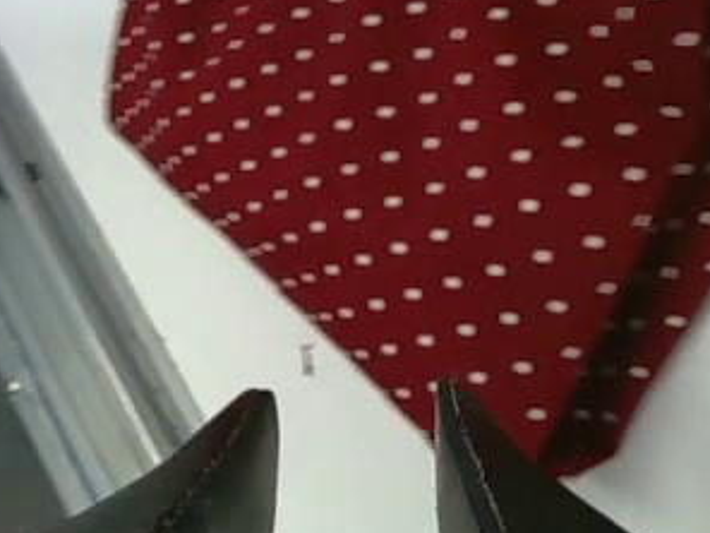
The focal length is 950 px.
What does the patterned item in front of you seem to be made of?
It seems to be made of fabric.
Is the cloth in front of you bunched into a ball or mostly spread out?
It is mostly spread out, with a fold along one side.
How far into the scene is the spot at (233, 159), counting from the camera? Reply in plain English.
Roughly 34.1 centimetres from the viewpoint.
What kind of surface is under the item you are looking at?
A plain white flat surface
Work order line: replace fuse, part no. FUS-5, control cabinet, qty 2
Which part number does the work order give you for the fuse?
The work order gives part number FUS-5.
